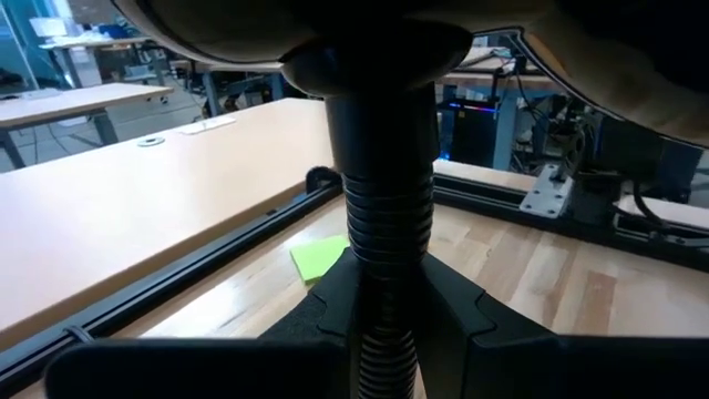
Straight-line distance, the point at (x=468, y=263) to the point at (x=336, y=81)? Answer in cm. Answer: 39.8
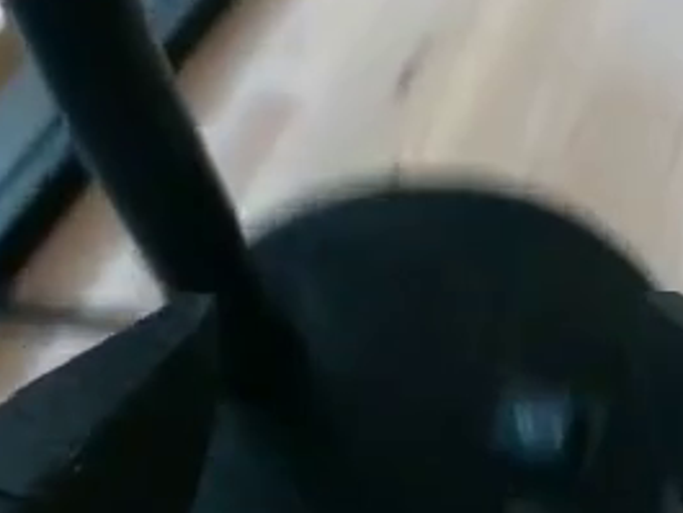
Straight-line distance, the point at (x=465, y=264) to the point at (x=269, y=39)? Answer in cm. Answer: 16.7
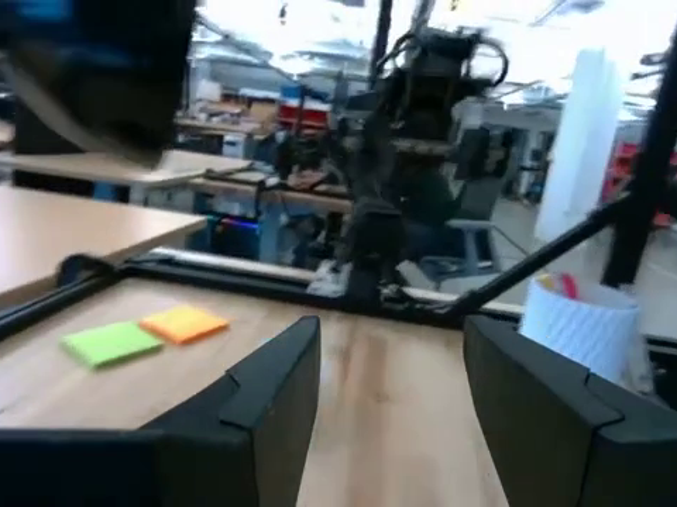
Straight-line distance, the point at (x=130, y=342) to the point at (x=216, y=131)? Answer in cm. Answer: 359.2
